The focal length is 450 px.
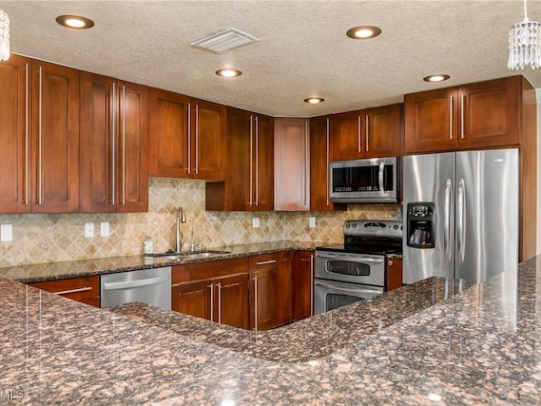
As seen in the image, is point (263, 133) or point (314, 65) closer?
point (314, 65)

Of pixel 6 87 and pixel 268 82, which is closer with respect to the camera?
pixel 6 87

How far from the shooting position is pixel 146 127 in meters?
3.61

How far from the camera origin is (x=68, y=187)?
309 cm

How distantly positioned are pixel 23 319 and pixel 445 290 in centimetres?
176

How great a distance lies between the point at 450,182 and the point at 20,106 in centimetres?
321

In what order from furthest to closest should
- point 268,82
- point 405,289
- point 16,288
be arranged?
point 268,82 > point 405,289 > point 16,288

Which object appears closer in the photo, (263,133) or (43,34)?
(43,34)

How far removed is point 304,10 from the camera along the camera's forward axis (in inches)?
88.6

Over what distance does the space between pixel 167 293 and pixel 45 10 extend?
6.69 ft

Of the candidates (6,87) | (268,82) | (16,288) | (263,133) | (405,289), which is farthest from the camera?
(263,133)

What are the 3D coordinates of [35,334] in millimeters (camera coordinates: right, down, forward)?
(-593, 331, 1117)

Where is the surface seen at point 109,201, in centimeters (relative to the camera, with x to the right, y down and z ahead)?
(-121, -1, 335)

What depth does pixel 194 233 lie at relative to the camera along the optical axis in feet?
14.5

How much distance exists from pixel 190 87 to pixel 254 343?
112 inches

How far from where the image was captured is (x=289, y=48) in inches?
110

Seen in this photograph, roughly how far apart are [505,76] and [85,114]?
3127 mm

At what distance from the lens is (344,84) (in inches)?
143

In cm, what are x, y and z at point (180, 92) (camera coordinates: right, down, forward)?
(-78, -95, 386)

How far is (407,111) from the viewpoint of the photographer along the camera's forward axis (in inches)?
157

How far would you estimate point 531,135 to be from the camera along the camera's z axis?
374 centimetres

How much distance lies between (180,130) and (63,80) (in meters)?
1.06

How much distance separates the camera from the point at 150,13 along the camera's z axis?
7.47ft
